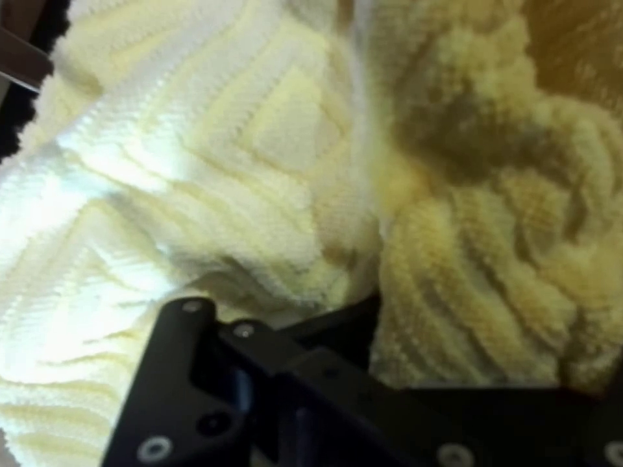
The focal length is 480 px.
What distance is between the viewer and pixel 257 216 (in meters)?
0.12

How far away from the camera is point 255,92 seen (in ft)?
0.41

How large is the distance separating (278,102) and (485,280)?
69 millimetres

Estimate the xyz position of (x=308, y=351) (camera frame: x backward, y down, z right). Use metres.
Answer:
(-0.100, 0.025, -0.001)

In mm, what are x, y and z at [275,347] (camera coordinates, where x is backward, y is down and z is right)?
(-107, 26, -8)

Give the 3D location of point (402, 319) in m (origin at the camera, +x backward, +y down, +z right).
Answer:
(-0.102, 0.019, 0.020)

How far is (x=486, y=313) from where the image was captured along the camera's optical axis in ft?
0.32

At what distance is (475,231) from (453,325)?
2.0cm

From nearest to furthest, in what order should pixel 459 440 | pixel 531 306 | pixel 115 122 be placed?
1. pixel 459 440
2. pixel 531 306
3. pixel 115 122

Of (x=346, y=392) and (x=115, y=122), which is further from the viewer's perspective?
(x=115, y=122)

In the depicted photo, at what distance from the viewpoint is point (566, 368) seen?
3.78 inches

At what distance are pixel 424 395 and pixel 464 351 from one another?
0.041ft

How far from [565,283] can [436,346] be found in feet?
0.10

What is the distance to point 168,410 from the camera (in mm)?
89

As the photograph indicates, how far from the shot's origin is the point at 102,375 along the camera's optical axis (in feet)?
0.44

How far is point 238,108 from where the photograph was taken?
124mm

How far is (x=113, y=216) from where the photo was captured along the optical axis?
5.07 inches

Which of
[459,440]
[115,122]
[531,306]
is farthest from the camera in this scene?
[115,122]

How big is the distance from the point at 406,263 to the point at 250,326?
0.04 m

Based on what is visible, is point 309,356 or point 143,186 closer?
point 309,356

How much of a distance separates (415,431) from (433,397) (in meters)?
0.02

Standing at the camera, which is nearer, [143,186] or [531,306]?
[531,306]

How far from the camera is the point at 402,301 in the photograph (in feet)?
0.33
